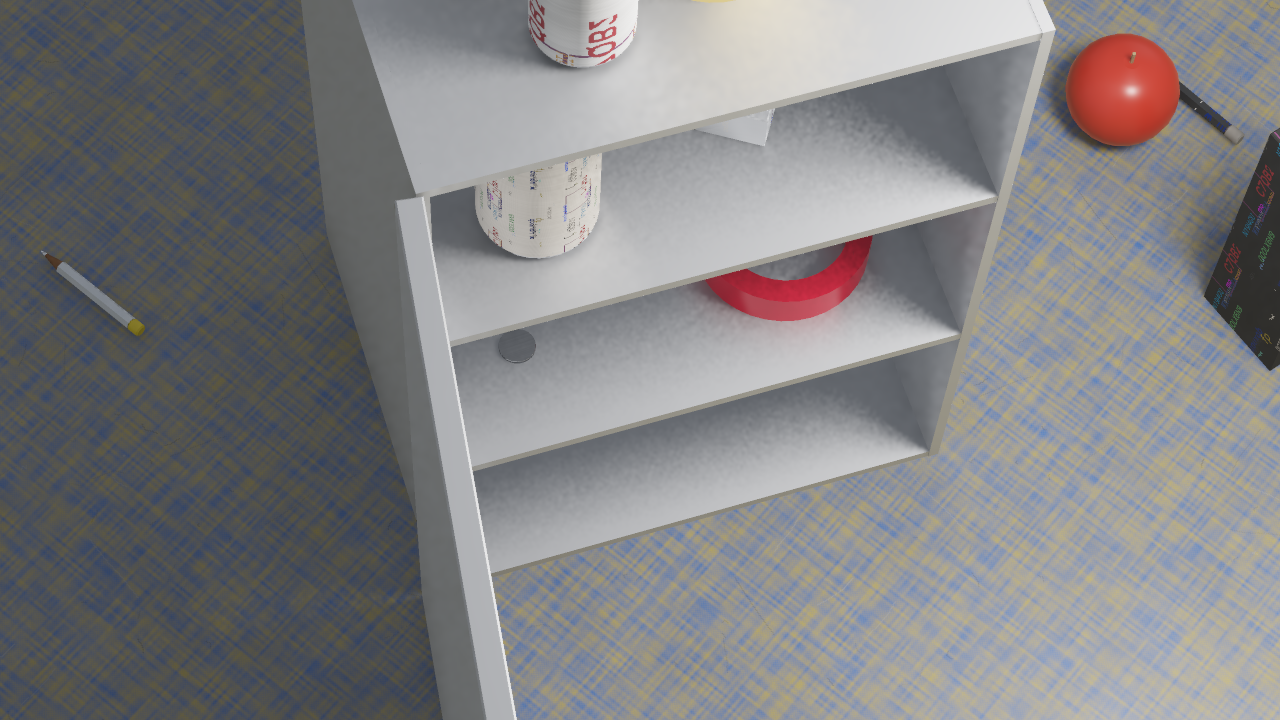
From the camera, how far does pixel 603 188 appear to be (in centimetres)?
169.0

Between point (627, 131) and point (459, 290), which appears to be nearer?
point (627, 131)

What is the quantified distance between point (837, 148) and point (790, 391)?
32.1 centimetres

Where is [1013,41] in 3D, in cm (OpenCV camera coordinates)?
(18.3, -15.6, 155.2)

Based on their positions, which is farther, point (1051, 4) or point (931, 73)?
point (1051, 4)

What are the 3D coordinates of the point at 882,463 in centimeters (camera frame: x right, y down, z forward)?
(15.2, 6.5, 197.8)

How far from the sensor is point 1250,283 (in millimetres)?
1983

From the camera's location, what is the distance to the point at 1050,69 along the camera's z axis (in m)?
2.122

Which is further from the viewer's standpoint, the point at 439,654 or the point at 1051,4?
the point at 1051,4

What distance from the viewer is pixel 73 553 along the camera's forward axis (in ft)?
6.360

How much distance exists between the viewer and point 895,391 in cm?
200.1

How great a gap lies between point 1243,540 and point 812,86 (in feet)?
1.898

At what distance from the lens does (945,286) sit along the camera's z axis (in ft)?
6.054

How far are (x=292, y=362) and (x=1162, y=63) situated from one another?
1.948ft

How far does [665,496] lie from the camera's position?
1.962m

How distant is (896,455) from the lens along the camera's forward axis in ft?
6.497

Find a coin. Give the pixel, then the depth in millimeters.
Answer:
[517, 346], 1823 millimeters

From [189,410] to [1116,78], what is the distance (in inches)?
24.82
